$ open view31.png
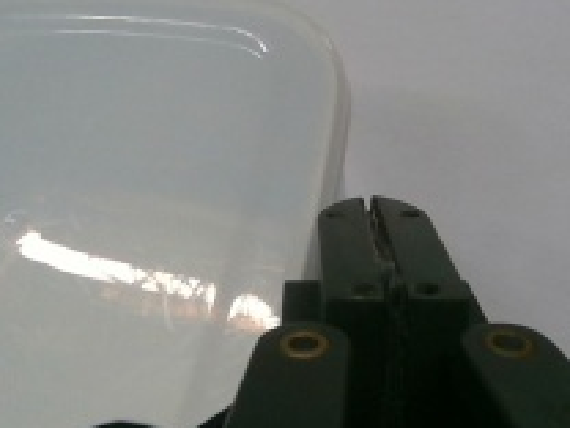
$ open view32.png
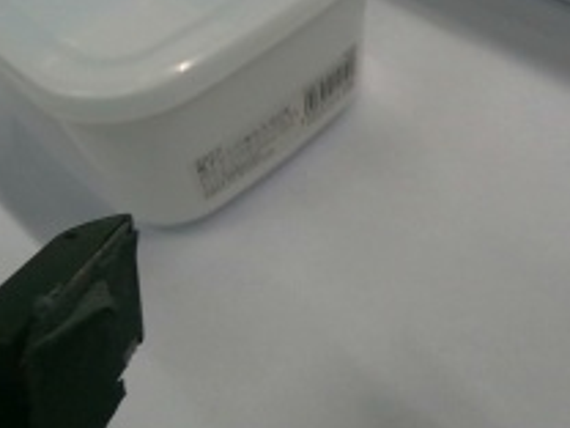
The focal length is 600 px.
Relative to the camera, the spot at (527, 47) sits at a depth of 22.9 cm.
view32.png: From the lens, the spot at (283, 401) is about 16.1 cm away.
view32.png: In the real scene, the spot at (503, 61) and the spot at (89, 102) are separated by 15.8 cm, point to point.
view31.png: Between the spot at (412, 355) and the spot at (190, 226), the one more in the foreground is the spot at (412, 355).
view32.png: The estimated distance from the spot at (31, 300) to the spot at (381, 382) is 11.1 cm.
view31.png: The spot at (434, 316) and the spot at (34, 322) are 13.8 cm apart.
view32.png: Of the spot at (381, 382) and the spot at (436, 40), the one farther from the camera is the spot at (436, 40).
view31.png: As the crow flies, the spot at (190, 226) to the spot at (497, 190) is 9.4 cm.
